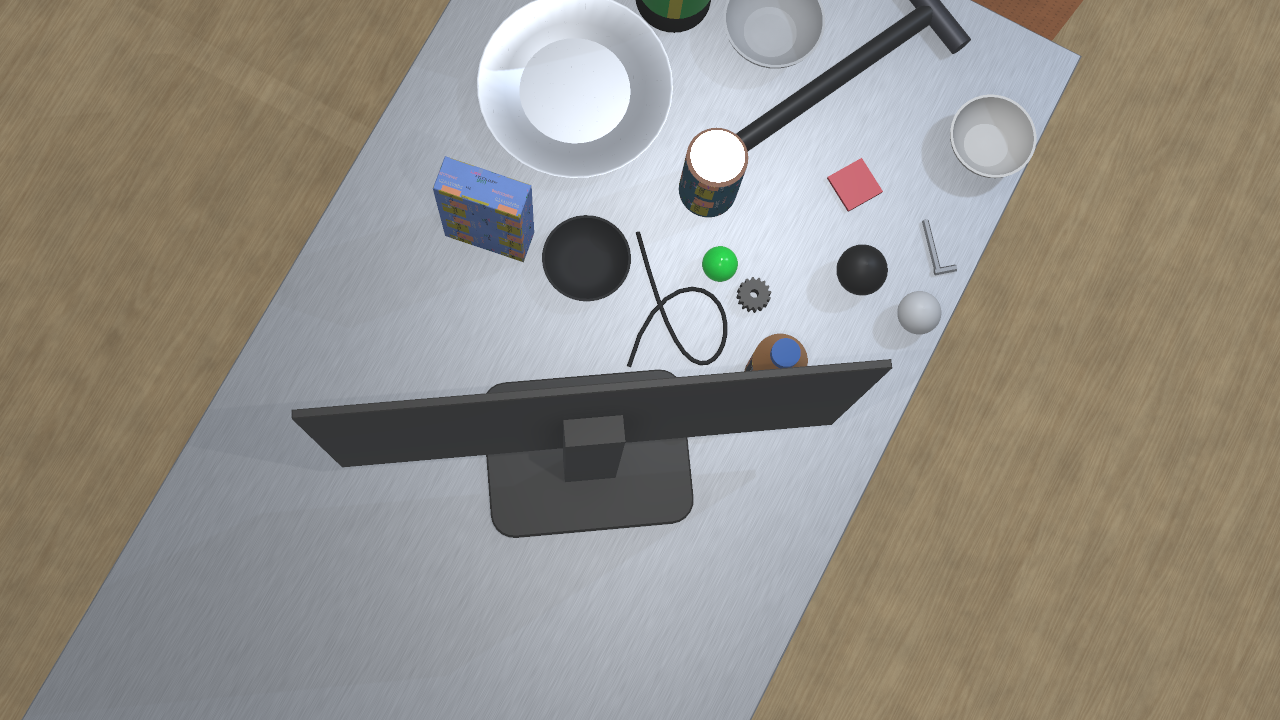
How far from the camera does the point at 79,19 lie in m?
2.569

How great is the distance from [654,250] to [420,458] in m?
0.365

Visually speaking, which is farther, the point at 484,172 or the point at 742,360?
the point at 742,360

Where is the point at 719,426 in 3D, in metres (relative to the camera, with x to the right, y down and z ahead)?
(0.080, 0.067, 1.615)

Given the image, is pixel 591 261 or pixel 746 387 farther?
pixel 591 261

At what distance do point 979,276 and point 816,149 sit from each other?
0.812 metres

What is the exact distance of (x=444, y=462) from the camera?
1.739m

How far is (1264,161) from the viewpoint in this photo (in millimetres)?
2620

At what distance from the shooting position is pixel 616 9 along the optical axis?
182.8 centimetres

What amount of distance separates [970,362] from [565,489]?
3.317 ft

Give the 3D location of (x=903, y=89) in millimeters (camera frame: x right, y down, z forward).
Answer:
(304, -312, 1849)

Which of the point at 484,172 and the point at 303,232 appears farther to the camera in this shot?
the point at 303,232

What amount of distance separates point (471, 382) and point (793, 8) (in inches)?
22.48

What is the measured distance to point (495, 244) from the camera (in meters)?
1.750

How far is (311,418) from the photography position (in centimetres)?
134.5

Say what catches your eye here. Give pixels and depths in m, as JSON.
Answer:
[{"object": "monitor", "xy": [590, 436], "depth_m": 1.470}, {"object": "bowl", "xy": [774, 30], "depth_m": 1.851}]

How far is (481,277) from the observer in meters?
1.781

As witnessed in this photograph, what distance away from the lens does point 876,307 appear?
5.894 feet
